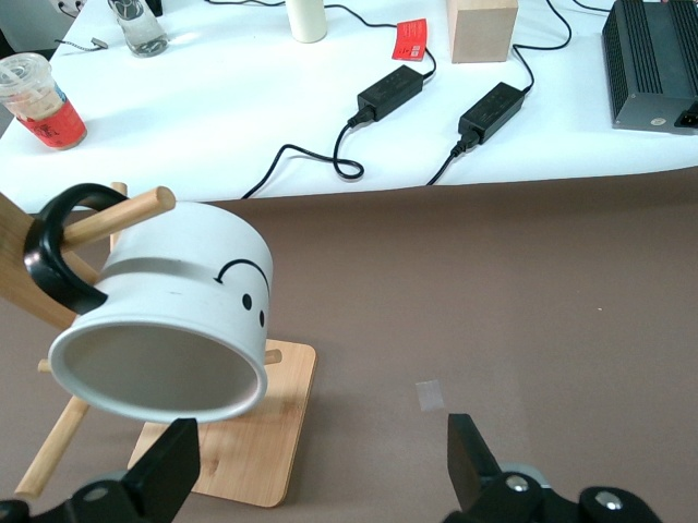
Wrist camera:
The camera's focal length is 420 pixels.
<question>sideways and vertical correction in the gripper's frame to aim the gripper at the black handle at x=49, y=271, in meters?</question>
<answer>0.111 m to the left, then 0.059 m up.</answer>
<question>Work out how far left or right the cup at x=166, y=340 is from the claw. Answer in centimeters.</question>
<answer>8.8 cm to the left.</answer>
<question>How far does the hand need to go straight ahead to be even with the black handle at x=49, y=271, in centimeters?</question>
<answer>0.9 cm.</answer>
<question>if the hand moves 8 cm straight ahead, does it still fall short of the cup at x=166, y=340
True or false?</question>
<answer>False.</answer>
